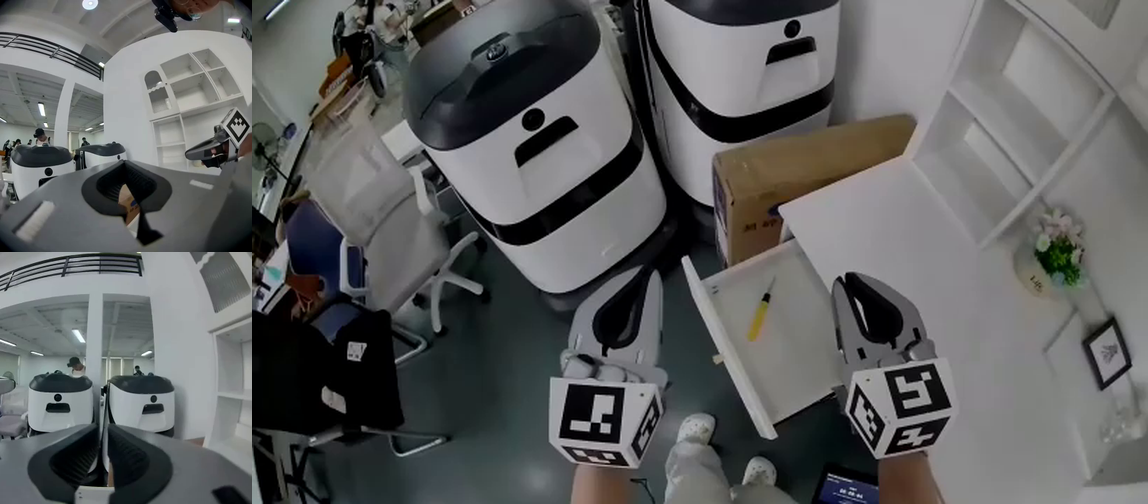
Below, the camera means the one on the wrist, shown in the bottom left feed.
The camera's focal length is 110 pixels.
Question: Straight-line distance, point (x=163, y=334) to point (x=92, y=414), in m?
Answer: Approximately 1.196 m.

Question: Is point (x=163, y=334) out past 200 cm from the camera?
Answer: No

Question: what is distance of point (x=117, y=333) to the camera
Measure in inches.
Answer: Somewhere near 144.0 in.

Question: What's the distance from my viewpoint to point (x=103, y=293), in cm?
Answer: I'd say 144.3 cm.

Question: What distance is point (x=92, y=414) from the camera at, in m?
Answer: It's 0.858 m away.

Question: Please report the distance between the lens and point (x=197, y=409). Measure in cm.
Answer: Its depth is about 79.8 cm.

